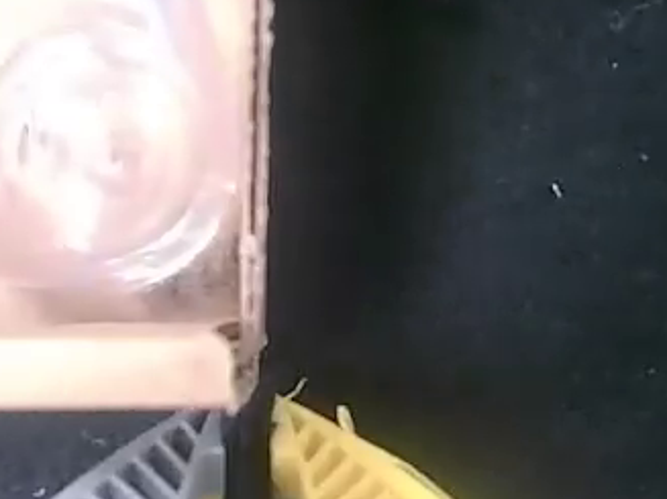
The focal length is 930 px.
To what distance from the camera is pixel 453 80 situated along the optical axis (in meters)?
0.145

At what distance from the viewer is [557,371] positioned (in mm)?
140

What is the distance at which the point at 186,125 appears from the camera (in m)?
0.134

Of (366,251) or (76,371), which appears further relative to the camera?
(366,251)

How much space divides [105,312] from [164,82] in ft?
0.112

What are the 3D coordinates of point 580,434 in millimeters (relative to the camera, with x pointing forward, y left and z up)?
(138, -37, -28)

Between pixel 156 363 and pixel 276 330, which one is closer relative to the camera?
pixel 156 363

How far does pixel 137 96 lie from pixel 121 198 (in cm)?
1.5

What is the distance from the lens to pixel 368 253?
0.142 m

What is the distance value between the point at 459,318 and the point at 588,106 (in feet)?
0.126

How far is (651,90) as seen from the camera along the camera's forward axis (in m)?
0.144

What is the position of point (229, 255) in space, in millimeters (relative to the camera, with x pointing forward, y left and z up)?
(133, 15, -1)

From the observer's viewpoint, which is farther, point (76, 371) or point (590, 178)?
point (590, 178)

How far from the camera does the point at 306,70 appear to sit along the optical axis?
14.5 centimetres

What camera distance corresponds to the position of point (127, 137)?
0.134 m

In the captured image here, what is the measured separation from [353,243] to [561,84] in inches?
1.59

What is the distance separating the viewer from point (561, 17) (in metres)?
0.146

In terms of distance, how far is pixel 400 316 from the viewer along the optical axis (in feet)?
0.462

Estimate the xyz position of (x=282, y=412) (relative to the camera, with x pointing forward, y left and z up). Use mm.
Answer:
(129, 7, -23)

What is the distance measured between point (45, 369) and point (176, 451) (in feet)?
0.078

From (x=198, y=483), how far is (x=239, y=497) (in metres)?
0.024
